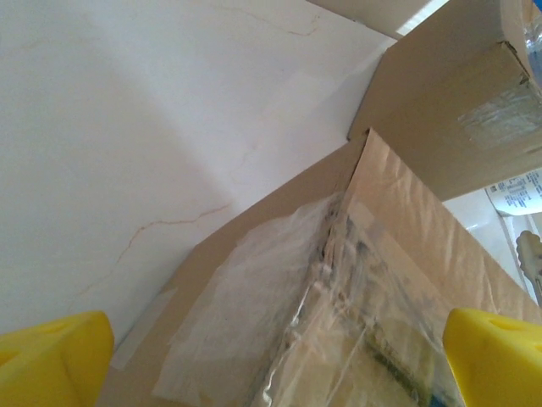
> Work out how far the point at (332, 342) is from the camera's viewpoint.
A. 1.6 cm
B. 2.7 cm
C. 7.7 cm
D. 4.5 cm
C
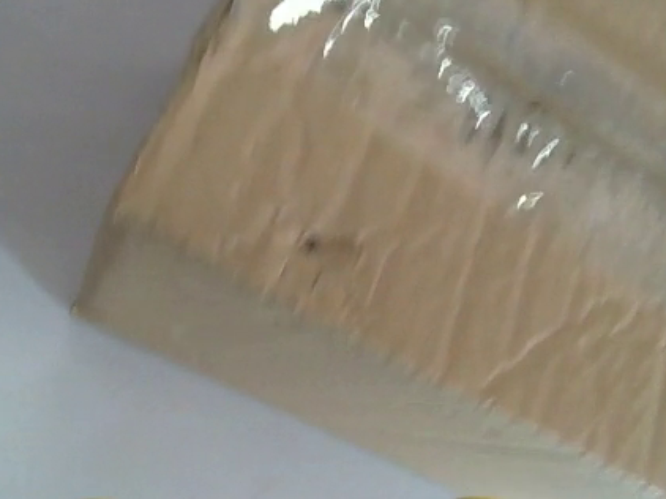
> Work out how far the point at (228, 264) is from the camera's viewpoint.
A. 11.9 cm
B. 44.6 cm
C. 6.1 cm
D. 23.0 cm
A
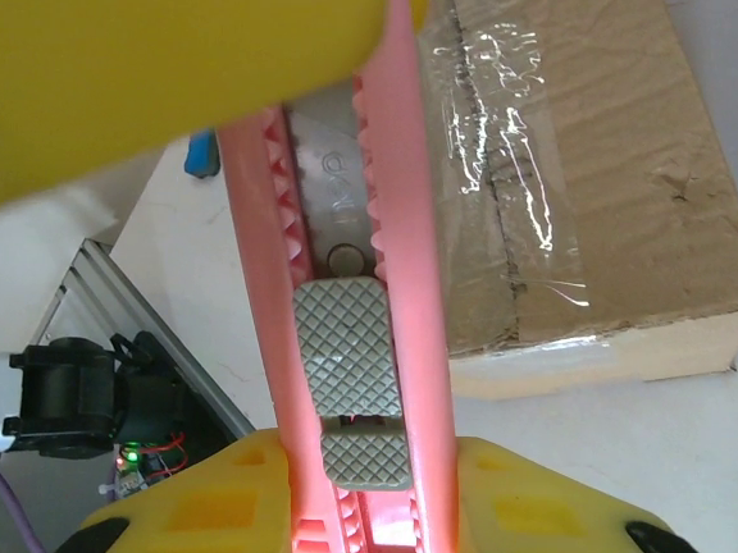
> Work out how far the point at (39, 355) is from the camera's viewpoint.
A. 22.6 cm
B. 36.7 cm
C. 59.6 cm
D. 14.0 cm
B
